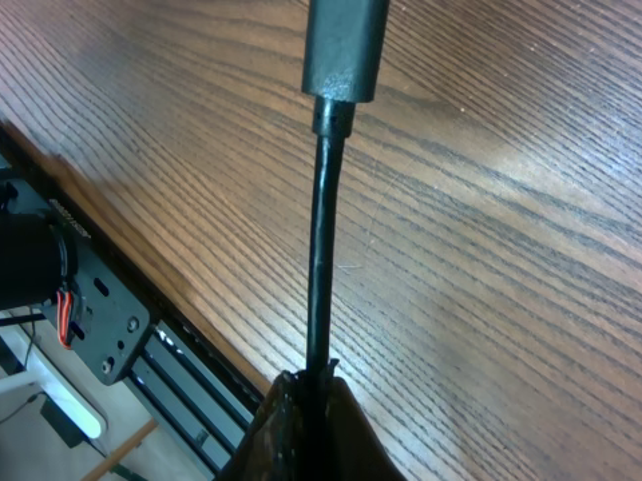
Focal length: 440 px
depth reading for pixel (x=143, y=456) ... 141.3cm
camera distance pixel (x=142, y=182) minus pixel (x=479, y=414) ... 7.9cm
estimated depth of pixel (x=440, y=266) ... 23.0cm
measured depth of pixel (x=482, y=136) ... 21.8cm
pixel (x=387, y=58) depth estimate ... 23.4cm
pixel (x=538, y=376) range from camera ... 21.6cm
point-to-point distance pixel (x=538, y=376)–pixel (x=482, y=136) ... 12.3cm
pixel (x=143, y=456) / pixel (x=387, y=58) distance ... 155.5cm
